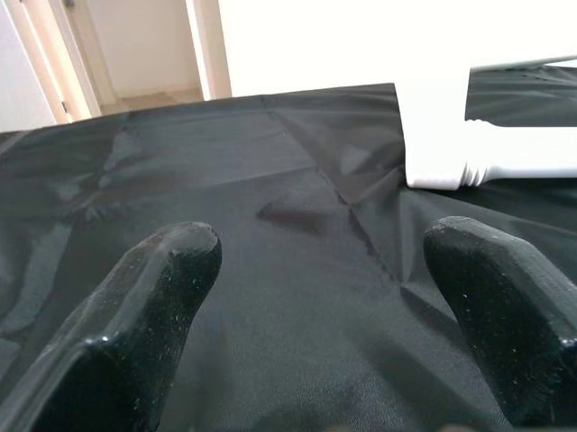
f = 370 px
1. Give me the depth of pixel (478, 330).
3 inches
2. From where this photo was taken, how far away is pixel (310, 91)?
23 inches
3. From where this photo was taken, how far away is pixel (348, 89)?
23 inches
